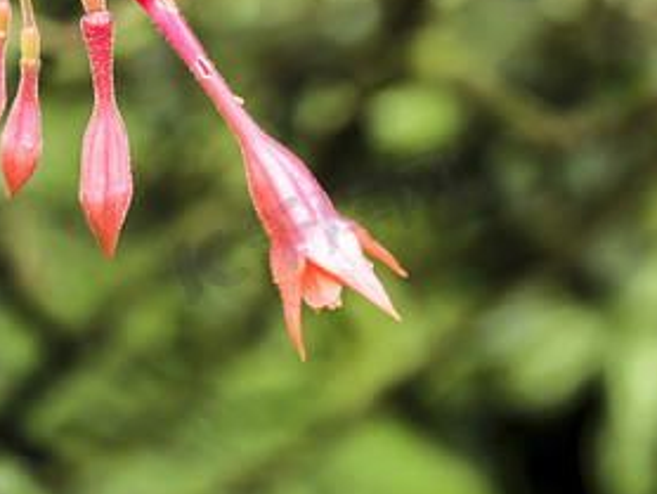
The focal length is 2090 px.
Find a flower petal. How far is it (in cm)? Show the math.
Pixel: (348, 263)
Opposite edges: (317, 228), (398, 320)
Apparent size = sqrt((398 - 317)^2 + (320 - 228)^2) = 123 px
Real size ≈ 1.4 cm
Depth = focal length * real size / apparent size = 2090 * 1.4 / 123 = 23.8 cm
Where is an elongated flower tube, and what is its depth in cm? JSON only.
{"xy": [280, 190], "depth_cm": 24.6}
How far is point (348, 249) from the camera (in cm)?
24.5
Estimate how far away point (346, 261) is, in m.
0.244
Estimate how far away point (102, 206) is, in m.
0.244
